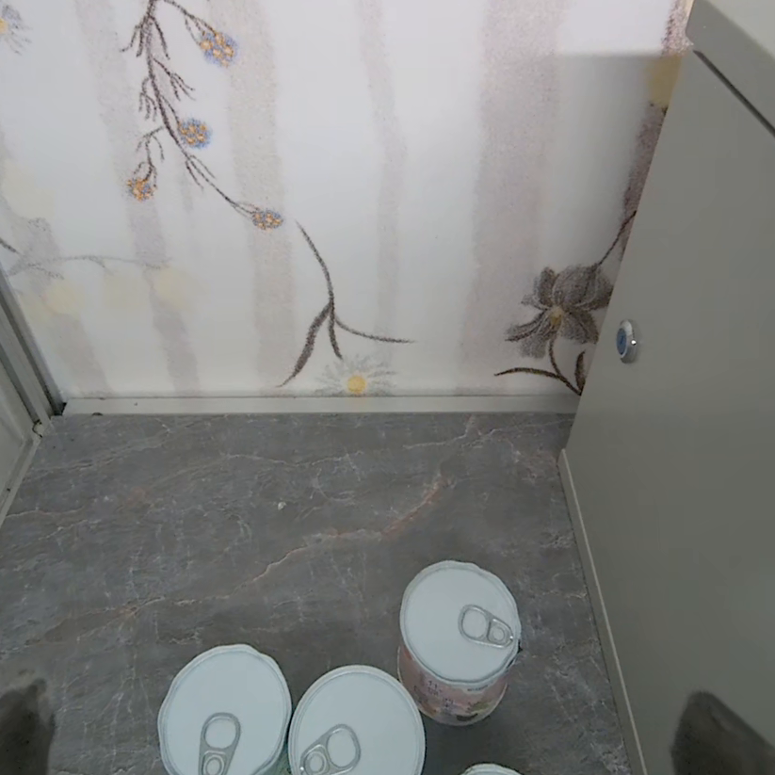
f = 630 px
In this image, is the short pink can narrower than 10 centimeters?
Yes
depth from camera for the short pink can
About 39.5 centimeters
